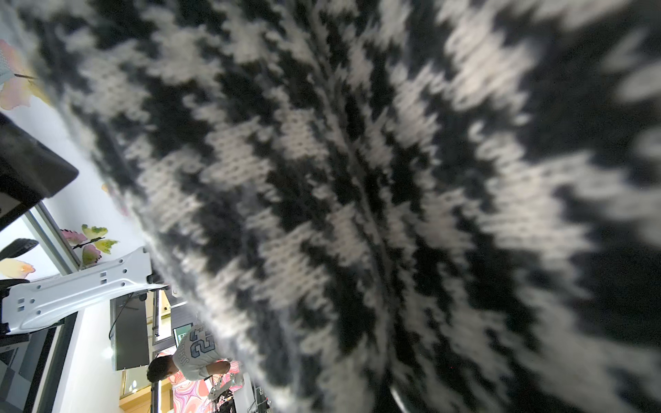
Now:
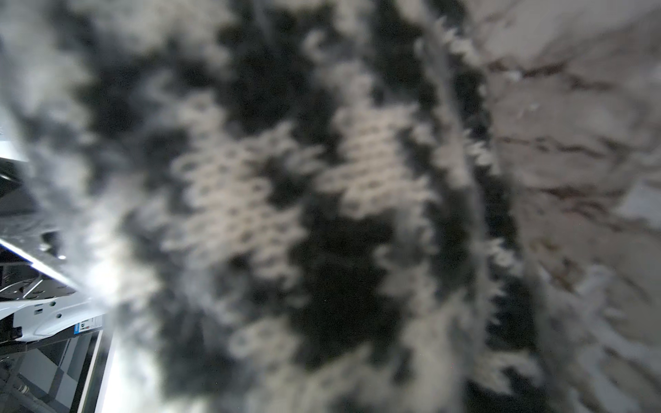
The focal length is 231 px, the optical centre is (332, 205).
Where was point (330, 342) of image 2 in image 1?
moved
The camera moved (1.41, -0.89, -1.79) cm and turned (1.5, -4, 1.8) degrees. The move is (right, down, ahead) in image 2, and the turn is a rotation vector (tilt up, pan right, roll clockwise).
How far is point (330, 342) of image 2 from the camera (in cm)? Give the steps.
Match in image 1: it moved, so can't triangulate
Estimated depth ≈ 5.4 cm
